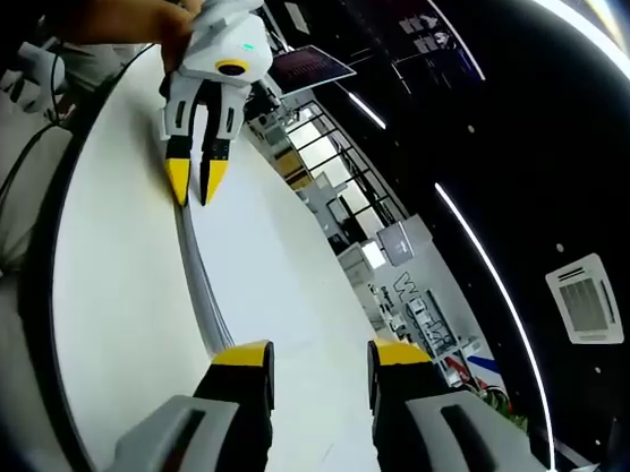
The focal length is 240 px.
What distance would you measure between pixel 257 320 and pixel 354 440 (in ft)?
0.781

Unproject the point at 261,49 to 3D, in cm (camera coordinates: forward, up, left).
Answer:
(13.8, 14.3, 4.2)

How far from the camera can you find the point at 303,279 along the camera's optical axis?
48.5cm

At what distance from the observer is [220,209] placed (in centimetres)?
26.7

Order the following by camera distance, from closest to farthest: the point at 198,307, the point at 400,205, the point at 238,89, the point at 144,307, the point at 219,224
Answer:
the point at 144,307 → the point at 198,307 → the point at 238,89 → the point at 219,224 → the point at 400,205

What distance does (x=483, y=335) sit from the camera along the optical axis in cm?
402.0

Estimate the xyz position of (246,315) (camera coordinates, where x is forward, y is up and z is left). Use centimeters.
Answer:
(20.5, -7.3, 6.3)

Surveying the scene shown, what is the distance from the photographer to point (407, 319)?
465.0cm

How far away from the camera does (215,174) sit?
21.7 centimetres

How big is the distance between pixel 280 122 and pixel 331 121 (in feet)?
4.198

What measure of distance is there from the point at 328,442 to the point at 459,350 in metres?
5.332

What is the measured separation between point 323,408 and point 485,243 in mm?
4052

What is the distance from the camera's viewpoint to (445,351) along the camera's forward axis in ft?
13.425

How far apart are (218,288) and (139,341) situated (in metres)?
0.086

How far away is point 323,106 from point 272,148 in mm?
1688

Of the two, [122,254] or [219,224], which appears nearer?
[122,254]

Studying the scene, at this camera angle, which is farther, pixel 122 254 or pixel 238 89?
pixel 238 89

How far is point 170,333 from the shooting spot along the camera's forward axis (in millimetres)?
129

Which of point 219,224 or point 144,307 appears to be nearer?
point 144,307

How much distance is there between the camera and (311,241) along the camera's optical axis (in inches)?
32.27

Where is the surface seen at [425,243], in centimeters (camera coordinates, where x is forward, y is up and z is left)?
(513.8, -17.8, -256.9)

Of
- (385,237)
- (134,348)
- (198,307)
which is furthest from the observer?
(385,237)

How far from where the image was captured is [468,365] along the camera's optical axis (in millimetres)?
3764
